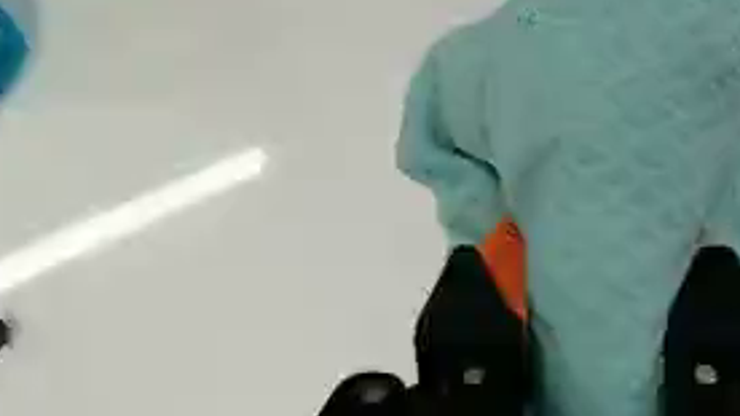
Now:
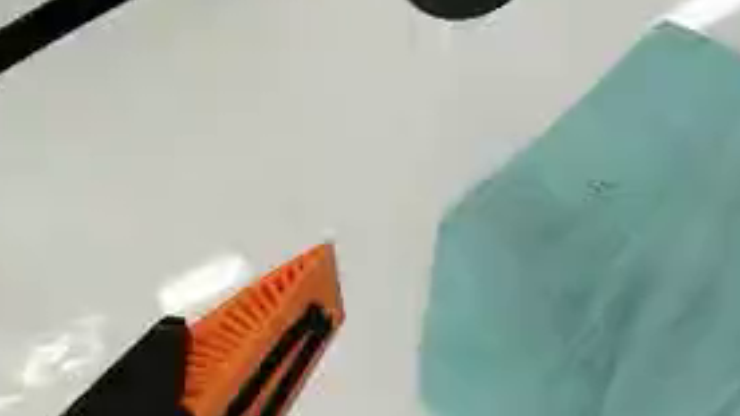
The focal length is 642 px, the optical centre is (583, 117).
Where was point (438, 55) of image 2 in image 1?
out of view
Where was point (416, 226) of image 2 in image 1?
out of view
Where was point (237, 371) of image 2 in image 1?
moved
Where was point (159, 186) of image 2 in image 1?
out of view
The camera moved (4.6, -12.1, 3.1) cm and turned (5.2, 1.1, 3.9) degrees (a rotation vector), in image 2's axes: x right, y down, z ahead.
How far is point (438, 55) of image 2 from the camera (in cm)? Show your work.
Same point in image 1: out of view, so can't triangulate
Estimated depth ≈ 38.2 cm
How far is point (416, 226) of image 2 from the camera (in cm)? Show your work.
Same point in image 1: out of view, so can't triangulate
Estimated depth ≈ 35.5 cm
